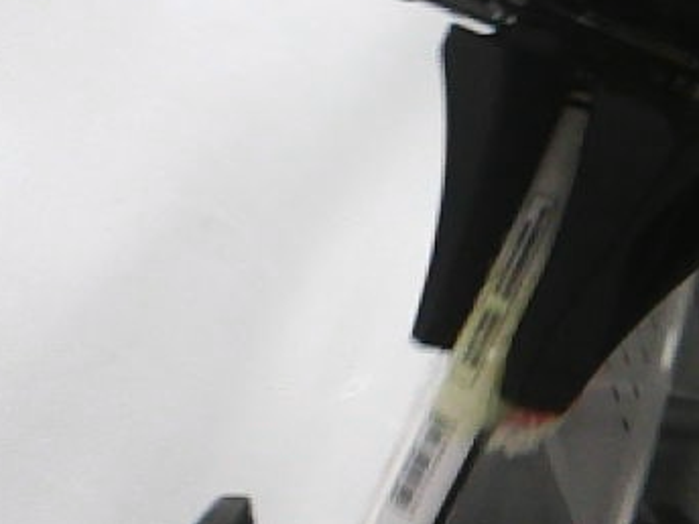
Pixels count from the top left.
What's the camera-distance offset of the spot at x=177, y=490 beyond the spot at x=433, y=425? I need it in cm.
Seen from the camera, the spot at x=177, y=490 lies further off than the spot at x=433, y=425 by about 17.6 centimeters.
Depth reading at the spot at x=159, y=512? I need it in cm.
From the lens, the spot at x=159, y=512 is about 37.3 centimeters away.
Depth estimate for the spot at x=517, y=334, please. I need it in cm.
The spot at x=517, y=334 sits 19.6 centimeters from the camera.
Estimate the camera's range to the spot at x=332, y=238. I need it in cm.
The spot at x=332, y=238 is at a depth of 45.8 centimeters.
